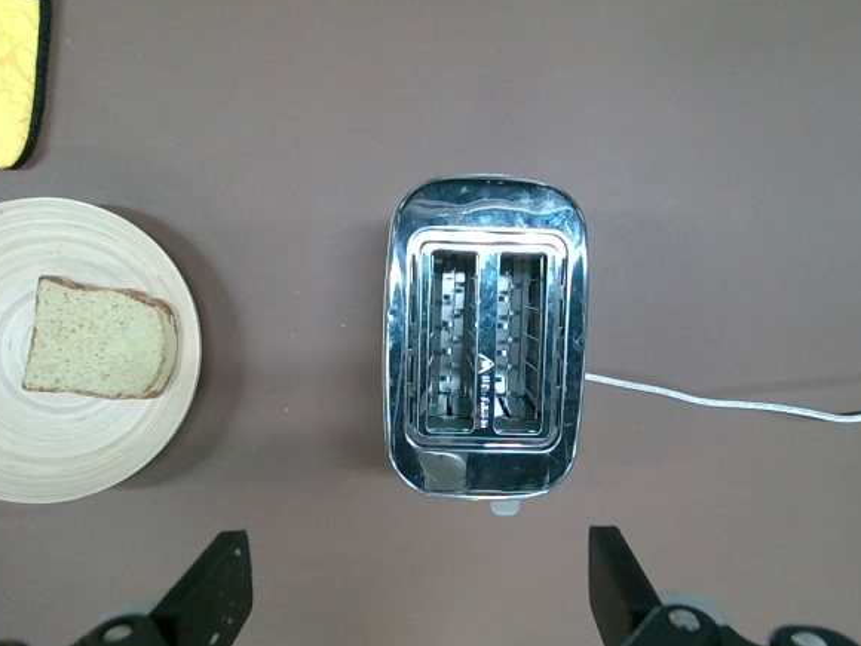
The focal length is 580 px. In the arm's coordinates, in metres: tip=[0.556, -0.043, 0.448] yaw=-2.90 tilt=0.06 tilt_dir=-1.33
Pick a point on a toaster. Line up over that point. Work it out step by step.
Toaster: pixel (486, 273)
Where the gripper would land: (440, 383)
Error right in the picture ≈ 0.036 m
Error up in the picture ≈ 0.085 m
Picture right, in the arm's axes = (cos(yaw), sin(yaw)) = (cos(-2.90), sin(-2.90)) = (-0.971, -0.239)
Picture up, in the arm's axes = (-sin(yaw), cos(yaw)) = (0.239, -0.971)
Move = error right × picture right + error up × picture up = 0.036 × (-0.971, -0.239) + 0.085 × (0.239, -0.971) = (-0.015, -0.091) m
Target = tip + move = (0.556, -0.043) + (-0.015, -0.091) = (0.541, -0.134) m
Distance to move = √((-0.015)² + (-0.091)²) = 0.092 m
Lined up before the move (within 0.02 m)? 0.092 ≥ 0.02, so no
